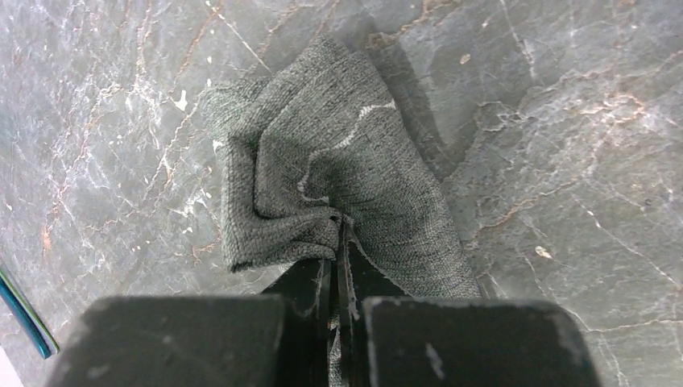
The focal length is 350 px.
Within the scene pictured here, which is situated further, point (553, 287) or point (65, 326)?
point (65, 326)

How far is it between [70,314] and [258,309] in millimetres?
397

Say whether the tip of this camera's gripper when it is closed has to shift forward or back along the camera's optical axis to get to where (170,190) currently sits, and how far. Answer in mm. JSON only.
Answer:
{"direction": "forward", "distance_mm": 60}

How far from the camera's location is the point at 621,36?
0.100m

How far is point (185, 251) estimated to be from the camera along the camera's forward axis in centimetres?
22.0

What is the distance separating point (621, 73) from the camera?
0.336 ft

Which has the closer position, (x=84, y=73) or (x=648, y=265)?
(x=648, y=265)

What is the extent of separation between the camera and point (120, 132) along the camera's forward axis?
0.217 metres

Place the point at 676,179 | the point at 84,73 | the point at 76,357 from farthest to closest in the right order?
1. the point at 84,73
2. the point at 676,179
3. the point at 76,357

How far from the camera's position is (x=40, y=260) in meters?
0.323

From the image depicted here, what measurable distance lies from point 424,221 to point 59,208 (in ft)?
0.977

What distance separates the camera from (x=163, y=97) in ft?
0.626

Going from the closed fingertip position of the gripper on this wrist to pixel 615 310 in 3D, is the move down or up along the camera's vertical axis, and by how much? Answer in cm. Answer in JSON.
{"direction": "down", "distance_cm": 2.4}

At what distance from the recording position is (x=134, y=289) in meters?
0.261

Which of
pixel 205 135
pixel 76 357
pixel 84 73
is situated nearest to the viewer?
pixel 76 357

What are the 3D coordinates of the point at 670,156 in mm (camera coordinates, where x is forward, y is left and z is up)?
(102, -98, 11)

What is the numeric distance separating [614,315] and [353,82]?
0.123 m

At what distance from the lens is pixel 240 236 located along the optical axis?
113 millimetres

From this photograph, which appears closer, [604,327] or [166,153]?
[604,327]

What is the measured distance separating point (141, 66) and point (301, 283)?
0.569 feet

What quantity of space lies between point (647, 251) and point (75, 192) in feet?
1.098

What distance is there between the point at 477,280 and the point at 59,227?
0.326m

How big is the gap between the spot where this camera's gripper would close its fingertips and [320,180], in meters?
0.026

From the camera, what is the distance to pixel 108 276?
0.273 metres

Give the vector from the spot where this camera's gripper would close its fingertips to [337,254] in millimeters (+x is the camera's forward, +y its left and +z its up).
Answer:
(-38, -1, -2)

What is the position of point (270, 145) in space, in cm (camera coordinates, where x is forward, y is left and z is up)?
(13.1, 2.6, 1.8)

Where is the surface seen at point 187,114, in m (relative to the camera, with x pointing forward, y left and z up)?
(0.186, 0.082, 0.043)
